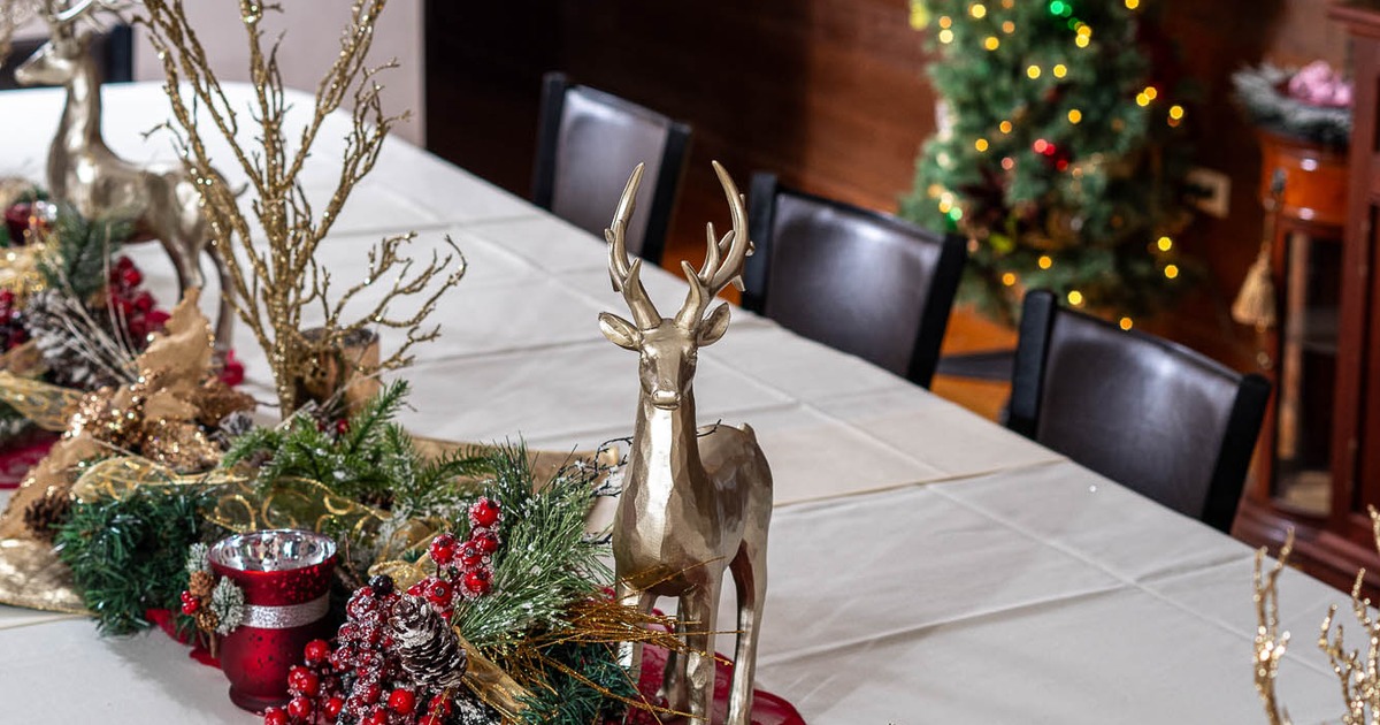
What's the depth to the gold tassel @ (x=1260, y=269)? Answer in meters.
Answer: ~4.956m
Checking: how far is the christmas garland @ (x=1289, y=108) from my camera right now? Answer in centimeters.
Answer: ~476.6cm
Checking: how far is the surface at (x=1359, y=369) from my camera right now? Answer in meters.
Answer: ~4.655m
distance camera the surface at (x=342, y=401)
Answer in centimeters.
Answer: ~279.2cm
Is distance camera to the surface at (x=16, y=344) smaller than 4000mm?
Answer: yes
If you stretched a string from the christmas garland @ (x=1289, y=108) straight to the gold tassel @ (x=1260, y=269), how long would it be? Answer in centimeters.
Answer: ~34.9cm
